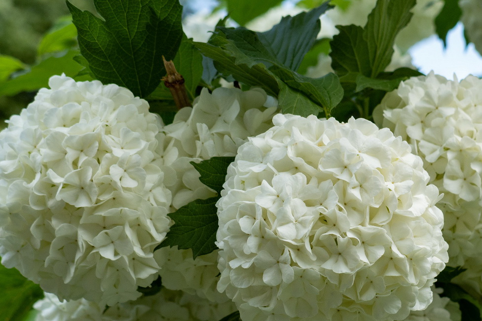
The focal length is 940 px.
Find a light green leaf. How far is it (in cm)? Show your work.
Pixel: (194, 227)
Edges: (158, 248), (217, 197)
Size in pixels = sqrt((217 - 158)**2 + (248 - 197)**2) = 78 px
Actual size ~ 2.5 cm
Depth = focal length * actual size / size in pixels = 940 * 2.5 / 78 = 30.1 cm
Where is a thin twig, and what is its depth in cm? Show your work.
Pixel: (176, 85)
Edges: (164, 57), (184, 106)
Size in pixels = sqrt((184 - 164)**2 + (106 - 57)**2) = 53 px
Actual size ~ 1.8 cm
Depth = focal length * actual size / size in pixels = 940 * 1.8 / 53 = 31.9 cm
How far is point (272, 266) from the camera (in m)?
0.273
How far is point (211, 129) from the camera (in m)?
0.309
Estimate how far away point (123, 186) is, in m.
0.294
